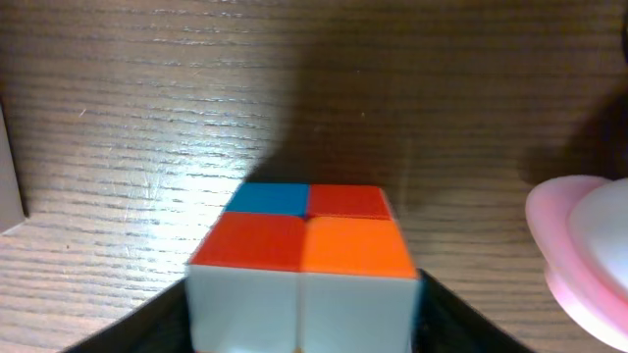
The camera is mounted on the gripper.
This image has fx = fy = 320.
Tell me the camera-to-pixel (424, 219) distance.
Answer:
115 mm
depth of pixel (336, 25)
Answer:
95 mm
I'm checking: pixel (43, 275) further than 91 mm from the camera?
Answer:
yes
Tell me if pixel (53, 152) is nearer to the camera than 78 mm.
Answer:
no
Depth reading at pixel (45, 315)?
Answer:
138 mm
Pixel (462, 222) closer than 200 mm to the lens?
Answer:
yes
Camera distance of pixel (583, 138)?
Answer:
103 mm
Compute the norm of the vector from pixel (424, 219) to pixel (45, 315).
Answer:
165 mm
